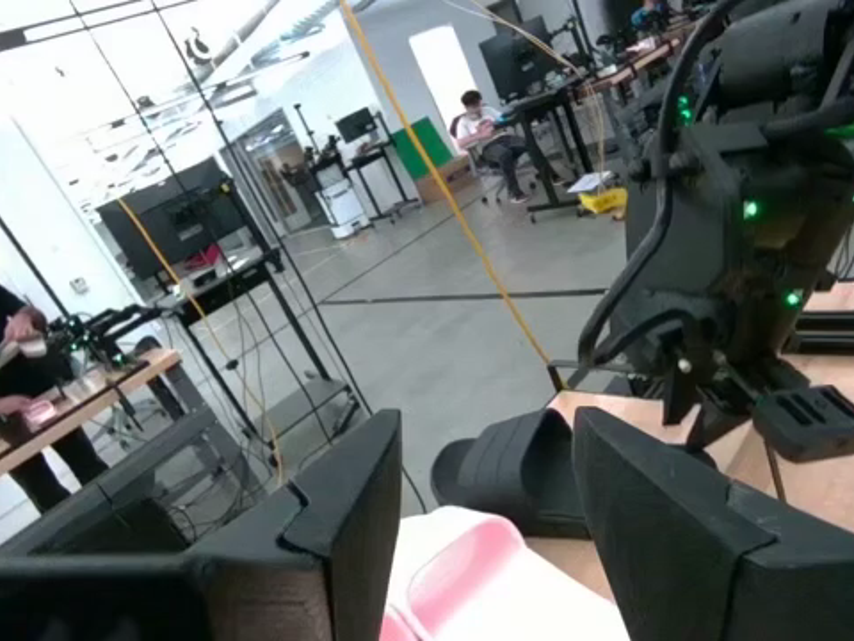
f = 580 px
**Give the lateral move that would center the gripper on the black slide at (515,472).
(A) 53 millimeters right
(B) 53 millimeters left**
A

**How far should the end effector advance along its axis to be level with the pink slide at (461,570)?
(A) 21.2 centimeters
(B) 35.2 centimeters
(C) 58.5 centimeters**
A

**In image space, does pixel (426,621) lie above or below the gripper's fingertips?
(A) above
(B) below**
B

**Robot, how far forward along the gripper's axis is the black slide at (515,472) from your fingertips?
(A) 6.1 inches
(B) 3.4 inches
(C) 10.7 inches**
C

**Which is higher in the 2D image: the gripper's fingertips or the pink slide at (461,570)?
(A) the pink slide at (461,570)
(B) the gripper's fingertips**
B

